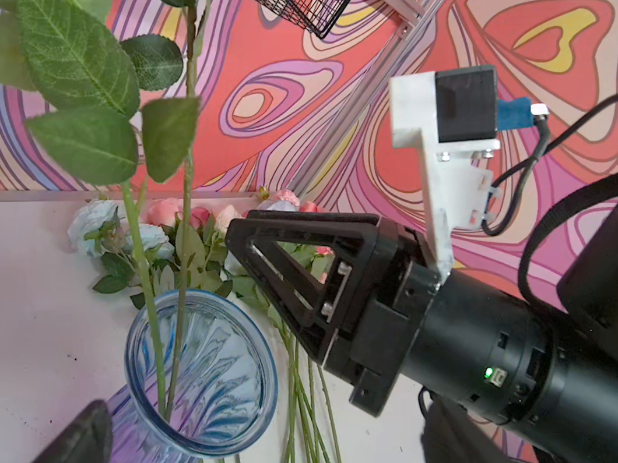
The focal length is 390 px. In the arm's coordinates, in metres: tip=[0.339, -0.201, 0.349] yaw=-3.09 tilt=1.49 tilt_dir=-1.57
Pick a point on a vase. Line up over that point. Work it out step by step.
Vase: pixel (224, 407)
Where the gripper would land: below the picture
Offset right in the picture ≈ 0.059 m
Offset up in the picture ≈ 0.101 m
Picture right, in the arm's axes = (cos(yaw), sin(yaw)) = (cos(-3.09), sin(-3.09)) = (-0.999, -0.052)
Picture up, in the arm's axes = (-sin(yaw), cos(yaw)) = (0.052, -0.999)
Move = offset right × picture right + offset up × picture up = 0.059 × (-0.999, -0.052) + 0.101 × (0.052, -0.999) = (-0.054, -0.104) m
Target = tip + move = (0.339, -0.201) + (-0.054, -0.104) = (0.285, -0.305) m
Distance to move = √((-0.054)² + (-0.104)²) = 0.117 m
Lined up before the move (within 0.02 m)? 0.117 ≥ 0.02, so no
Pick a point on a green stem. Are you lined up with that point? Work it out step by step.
Green stem: pixel (154, 327)
Where the gripper would land: below the picture
Offset right in the picture ≈ -0.007 m
Offset up in the picture ≈ 0.111 m
Picture right, in the arm's axes = (cos(yaw), sin(yaw)) = (cos(-3.09), sin(-3.09)) = (-0.999, -0.052)
Picture up, in the arm's axes = (-sin(yaw), cos(yaw)) = (0.052, -0.999)
Move = offset right × picture right + offset up × picture up = -0.007 × (-0.999, -0.052) + 0.111 × (0.052, -0.999) = (0.013, -0.111) m
Target = tip + move = (0.339, -0.201) + (0.013, -0.111) = (0.352, -0.312) m
Distance to move = √(0.013² + (-0.111)²) = 0.112 m
Lined up (within 0.02 m)? 0.112 ≥ 0.02, so no
